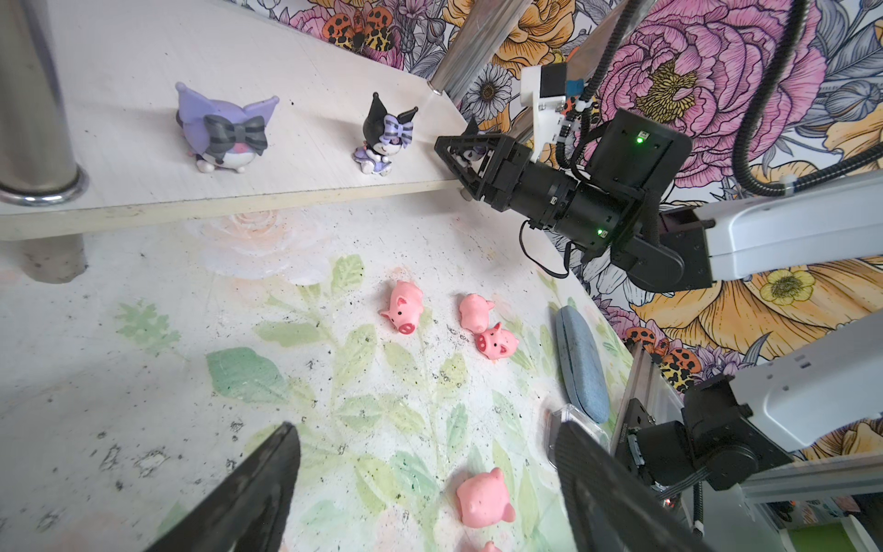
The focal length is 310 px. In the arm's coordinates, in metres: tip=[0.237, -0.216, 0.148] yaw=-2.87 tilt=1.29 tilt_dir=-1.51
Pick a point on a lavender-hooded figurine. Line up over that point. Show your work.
Lavender-hooded figurine: at (222, 127)
Where the gripper would land: (286, 509)
Error right in the image ≈ -0.103 m
Error up in the image ≈ 0.128 m
Image right, in the arm's axes = (cos(yaw), sin(yaw)) = (cos(-2.87), sin(-2.87)) = (-0.963, -0.268)
Image up, in the arm's axes = (-sin(yaw), cos(yaw)) = (0.268, -0.963)
Move = error right × image right + error up × image up = -0.103 × (-0.963, -0.268) + 0.128 × (0.268, -0.963) = (0.133, -0.096) m
Goal = tip + move = (0.237, -0.216) + (0.133, -0.096) = (0.370, -0.312) m
Distance to move = √(0.133² + (-0.096)²) = 0.164 m
Lined up before moving (within 0.02 m)? 0.164 ≥ 0.02, so no
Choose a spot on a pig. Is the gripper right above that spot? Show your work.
Pig: at (483, 493)
Where the gripper would land: (286, 509)
Error right in the image ≈ 0.132 m
Error up in the image ≈ 0.014 m
Image right, in the arm's axes = (cos(yaw), sin(yaw)) = (cos(-2.87), sin(-2.87)) = (-0.963, -0.268)
Image up, in the arm's axes = (-sin(yaw), cos(yaw)) = (0.268, -0.963)
Move = error right × image right + error up × image up = 0.132 × (-0.963, -0.268) + 0.014 × (0.268, -0.963) = (-0.123, -0.049) m
Goal = tip + move = (0.237, -0.216) + (-0.123, -0.049) = (0.114, -0.265) m
Distance to move = √((-0.123)² + (-0.049)²) = 0.132 m
Lined up (within 0.02 m)? 0.132 ≥ 0.02, so no
